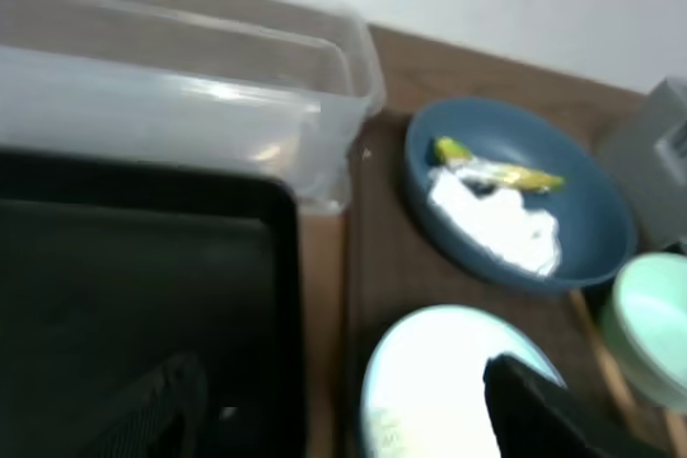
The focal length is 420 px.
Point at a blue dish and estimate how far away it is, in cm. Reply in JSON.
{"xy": [503, 132], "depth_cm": 40.6}
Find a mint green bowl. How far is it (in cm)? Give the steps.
Pixel: (676, 311)
Opposite edges: (674, 255), (674, 410)
Size in the image = 410 − 255 = 155 px
Actual size ≈ 11.7 cm
Distance from the camera = focal length × actual size ÷ size in the image = 420 × 11.7 ÷ 155 = 31.7 cm
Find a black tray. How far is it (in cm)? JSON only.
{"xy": [150, 248], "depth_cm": 27.0}
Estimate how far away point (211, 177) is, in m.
0.268
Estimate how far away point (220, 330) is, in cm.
24.9
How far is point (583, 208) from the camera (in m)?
0.364
